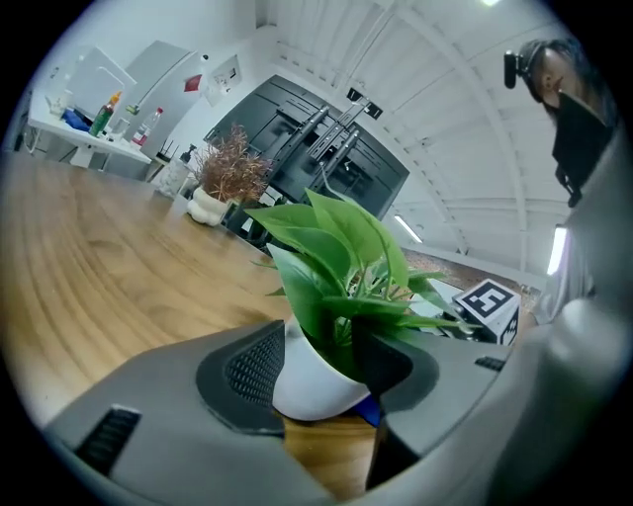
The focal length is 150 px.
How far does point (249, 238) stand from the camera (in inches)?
67.52

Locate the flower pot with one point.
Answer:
(309, 380)

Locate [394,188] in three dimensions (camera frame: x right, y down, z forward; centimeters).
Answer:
(51.3, -43.2, 91.3)

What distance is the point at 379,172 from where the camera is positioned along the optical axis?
2.853ft

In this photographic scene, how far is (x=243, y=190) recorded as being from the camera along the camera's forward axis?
385 mm

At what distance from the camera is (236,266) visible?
30.2 centimetres

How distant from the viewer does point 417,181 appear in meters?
2.223

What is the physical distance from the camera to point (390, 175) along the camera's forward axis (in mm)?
892

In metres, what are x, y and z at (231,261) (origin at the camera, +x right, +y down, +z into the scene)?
(-0.194, 0.022, 0.308)

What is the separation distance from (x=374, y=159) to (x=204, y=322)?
99.7 centimetres

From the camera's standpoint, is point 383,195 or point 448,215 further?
point 448,215

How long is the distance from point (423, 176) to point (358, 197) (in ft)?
7.764

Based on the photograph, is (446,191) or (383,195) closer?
(383,195)

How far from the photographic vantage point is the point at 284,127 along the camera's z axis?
71.9cm

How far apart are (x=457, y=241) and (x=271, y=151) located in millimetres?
4405

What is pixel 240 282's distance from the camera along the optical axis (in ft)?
0.851

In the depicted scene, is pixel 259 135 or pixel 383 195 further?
pixel 383 195

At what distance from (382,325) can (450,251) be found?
496.5 centimetres
